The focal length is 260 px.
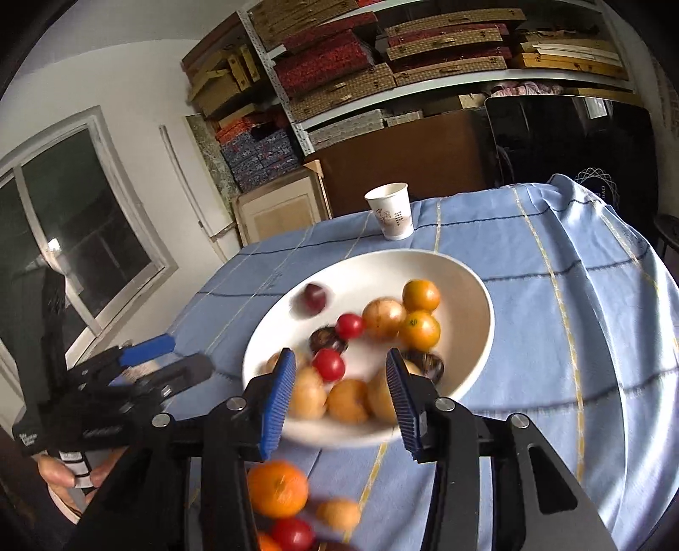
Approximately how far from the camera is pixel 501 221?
0.36 meters

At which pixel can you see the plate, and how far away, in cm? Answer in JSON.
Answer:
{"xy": [467, 297], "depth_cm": 23.9}

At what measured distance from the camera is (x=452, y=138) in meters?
0.94

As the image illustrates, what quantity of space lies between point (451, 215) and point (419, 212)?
0.235 feet

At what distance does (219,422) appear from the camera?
0.07 meters

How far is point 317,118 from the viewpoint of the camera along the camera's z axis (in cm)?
111.4

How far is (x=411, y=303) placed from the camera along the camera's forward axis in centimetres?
24.6

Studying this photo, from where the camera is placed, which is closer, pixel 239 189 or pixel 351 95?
pixel 351 95

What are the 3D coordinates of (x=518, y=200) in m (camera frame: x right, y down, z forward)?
(0.328, -0.165, 0.384)

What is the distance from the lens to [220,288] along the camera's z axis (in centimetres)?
55.9

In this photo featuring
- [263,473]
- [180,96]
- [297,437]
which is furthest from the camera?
[180,96]

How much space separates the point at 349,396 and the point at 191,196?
159.3 cm

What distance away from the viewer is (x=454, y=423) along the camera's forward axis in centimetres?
6.3

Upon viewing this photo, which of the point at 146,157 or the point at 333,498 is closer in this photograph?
the point at 333,498

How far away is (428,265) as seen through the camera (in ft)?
0.99

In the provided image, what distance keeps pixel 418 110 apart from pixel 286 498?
4.625 feet

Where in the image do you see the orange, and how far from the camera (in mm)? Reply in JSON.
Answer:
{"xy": [278, 490], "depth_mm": 136}

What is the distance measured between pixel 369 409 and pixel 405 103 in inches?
52.78

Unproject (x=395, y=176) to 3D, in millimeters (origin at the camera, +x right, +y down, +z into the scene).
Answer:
(260, -541, 1157)
